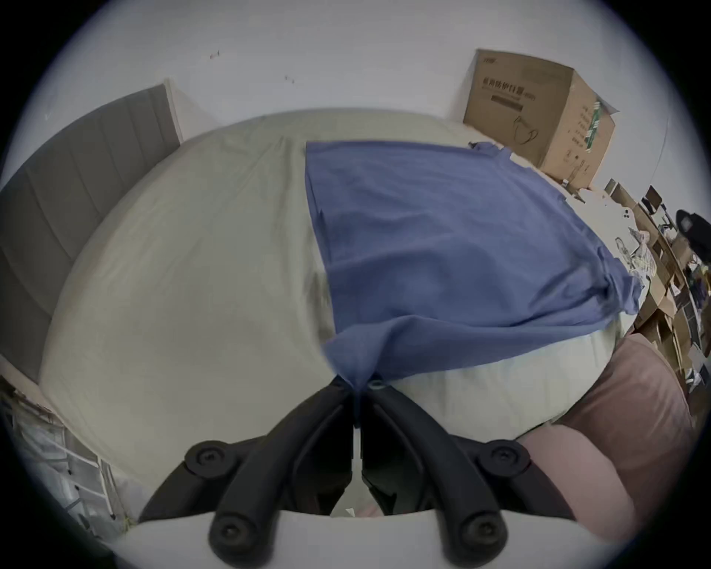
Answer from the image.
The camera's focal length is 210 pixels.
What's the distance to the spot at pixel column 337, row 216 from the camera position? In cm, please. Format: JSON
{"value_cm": 20.9}
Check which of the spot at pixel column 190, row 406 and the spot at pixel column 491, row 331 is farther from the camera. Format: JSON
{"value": "spot at pixel column 491, row 331"}
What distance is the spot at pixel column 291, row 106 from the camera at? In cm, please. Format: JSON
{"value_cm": 71.4}
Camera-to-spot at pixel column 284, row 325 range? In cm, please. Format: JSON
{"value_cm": 14.3}
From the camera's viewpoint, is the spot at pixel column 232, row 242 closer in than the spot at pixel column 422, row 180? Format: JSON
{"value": true}
